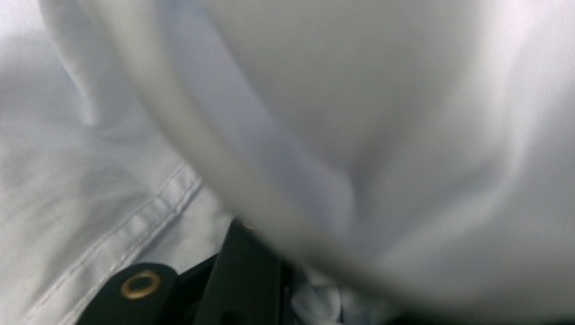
Tell me the distance between the camera and the spot at <199, 42>. Report lengths in meters. Leave out the unit. 0.155
Could you estimate how far the spot at <472, 143> is from the camera (meters)? Leave out the unit. 0.138
Between the spot at <0, 74> and the spot at <559, 204>, which is further from where the shot was taken? spot at <0, 74>
What depth would a depth sensor at the camera report for the spot at <163, 144> (meters)? Leave out the unit. 0.153
Using depth, how far is the spot at <116, 126> from the spot at <0, 74> (meters)? Leave out the unit. 0.069
What is the depth value of the spot at <343, 174> (meters)? Leave out the unit. 0.147
What depth does the camera see the spot at <116, 126> at (meters)? Leave out the unit. 0.155
